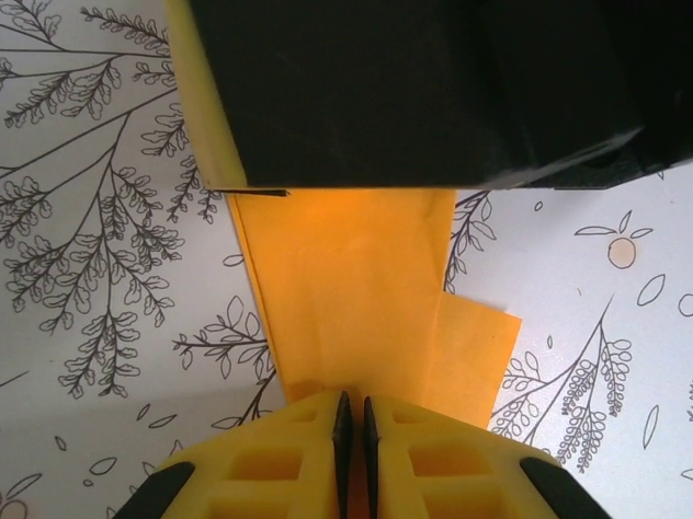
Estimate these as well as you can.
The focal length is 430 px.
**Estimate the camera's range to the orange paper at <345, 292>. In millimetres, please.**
Approximately 98 millimetres.

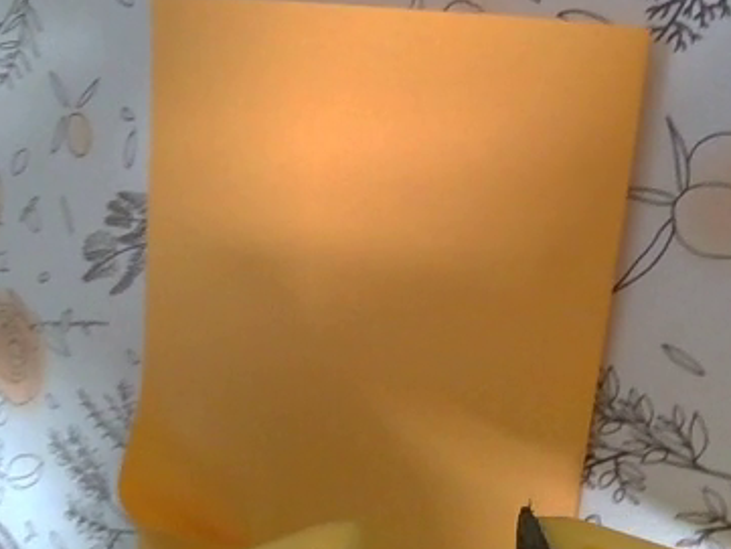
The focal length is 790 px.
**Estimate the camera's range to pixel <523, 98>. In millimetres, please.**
Approximately 101 millimetres.

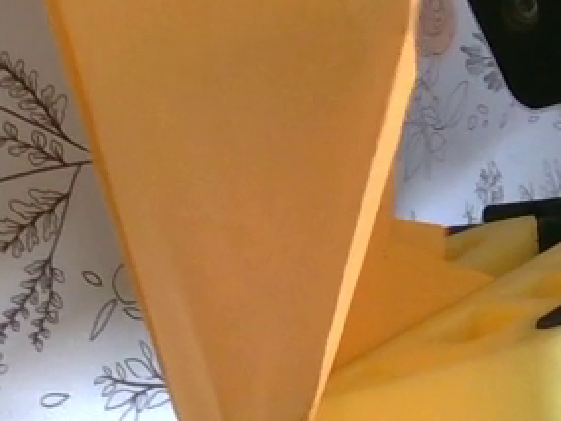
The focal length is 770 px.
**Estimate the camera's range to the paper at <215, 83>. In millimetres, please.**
Approximately 81 millimetres.

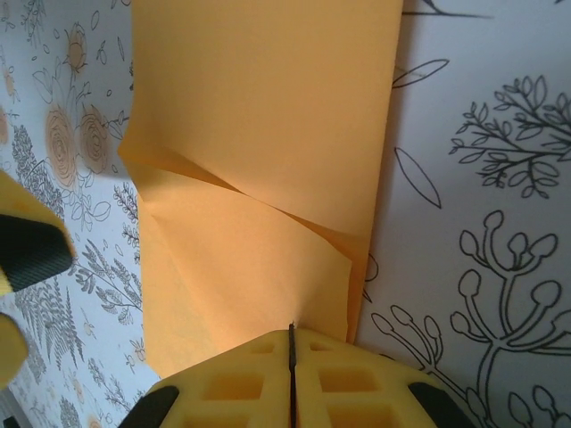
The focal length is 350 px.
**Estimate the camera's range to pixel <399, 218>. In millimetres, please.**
Approximately 70 millimetres.

